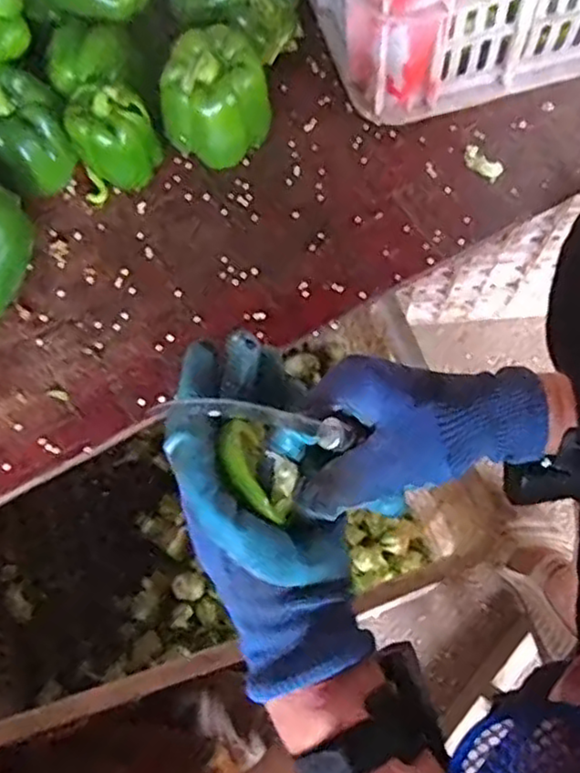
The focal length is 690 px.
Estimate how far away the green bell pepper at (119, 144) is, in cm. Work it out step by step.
Edge pixels: (88, 85), (141, 189)
Physical size ~ 8.9 cm
Size in the image = sqrt((141 - 88)**2 + (189 - 85)**2) = 117 px
Depth = focal length * physical size / size in the image = 690 * 8.9 / 117 = 52.5 cm
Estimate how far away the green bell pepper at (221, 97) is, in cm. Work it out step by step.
Edge pixels: (218, 23), (218, 171)
Physical size ~ 11.4 cm
Size in the image = 171 - 23 = 148 px
Depth = focal length * physical size / size in the image = 690 * 11.4 / 148 = 53.1 cm
